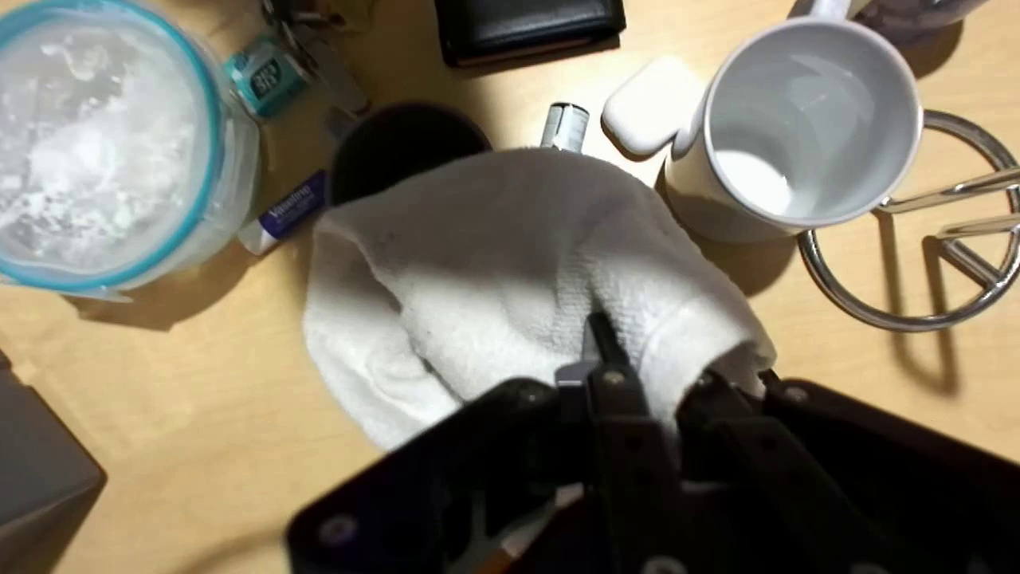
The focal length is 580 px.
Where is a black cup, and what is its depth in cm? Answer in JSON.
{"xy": [402, 144], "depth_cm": 32.9}
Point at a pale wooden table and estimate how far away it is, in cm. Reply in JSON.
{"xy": [214, 414], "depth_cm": 38.7}
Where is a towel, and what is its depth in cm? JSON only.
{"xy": [493, 263], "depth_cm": 18.0}
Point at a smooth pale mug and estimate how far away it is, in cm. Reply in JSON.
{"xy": [796, 136], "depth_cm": 32.7}
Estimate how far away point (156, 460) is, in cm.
38.9
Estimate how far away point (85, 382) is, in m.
0.393
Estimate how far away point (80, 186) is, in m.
0.320
